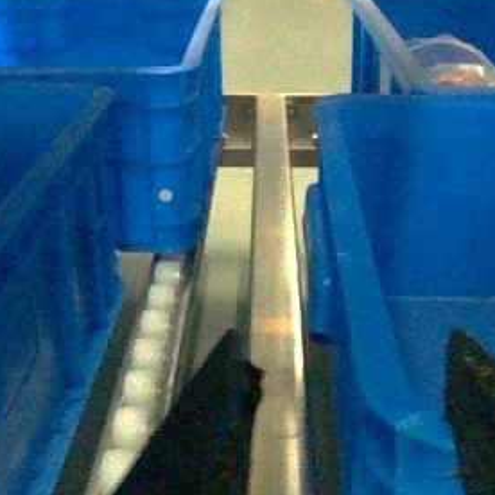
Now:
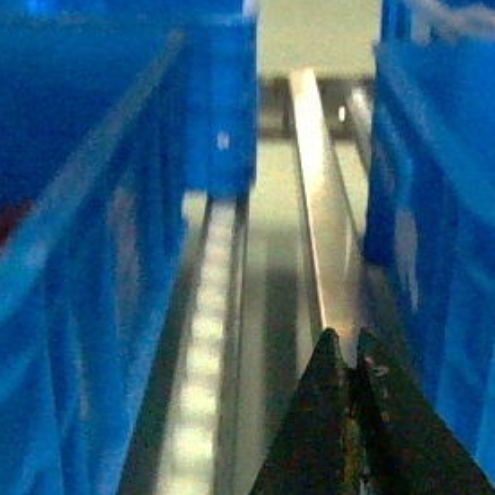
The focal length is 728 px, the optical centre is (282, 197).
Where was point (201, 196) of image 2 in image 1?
[143, 252]
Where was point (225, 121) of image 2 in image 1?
[167, 175]
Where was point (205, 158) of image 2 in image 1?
[147, 213]
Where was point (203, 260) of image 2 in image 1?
[138, 335]
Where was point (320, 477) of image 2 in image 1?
on the gripper
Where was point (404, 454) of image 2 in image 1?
on the gripper
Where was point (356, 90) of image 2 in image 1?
hidden
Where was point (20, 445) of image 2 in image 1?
out of view
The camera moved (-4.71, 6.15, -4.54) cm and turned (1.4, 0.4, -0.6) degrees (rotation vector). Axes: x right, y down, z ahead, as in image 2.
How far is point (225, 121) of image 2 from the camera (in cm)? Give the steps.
In image 1: (167, 175)
Lens distortion: small
Without the rotation = (167, 175) rotated by (-1.4, -0.4, 0.6) degrees = (162, 192)
Shift in y = 192 - 121 = 71 px
Pixels from centre = 192 - 197 = -5 px
Depth = (focal length * move down - pixels from centre * move ahead) / shift = (728 * 6.15 - (-5) * (-4.54)) / 71 = (4477.2 - 22.7) / 71 = 4454.5 / 71 = 62.7 cm
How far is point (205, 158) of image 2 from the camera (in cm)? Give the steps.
In image 1: (147, 213)
Lens distortion: small
Without the rotation = (147, 213) rotated by (-1.4, -0.4, 0.6) degrees = (141, 229)
Shift in y = 229 - 158 = 71 px
Pixels from centre = 229 - 197 = 32 px
Depth = (focal length * move down - pixels from centre * move ahead) / shift = (728 * 6.15 - 32 * (-4.54)) / 71 = (4477.2 - (-145.28)) / 71 = 4622.48 / 71 = 65.1 cm
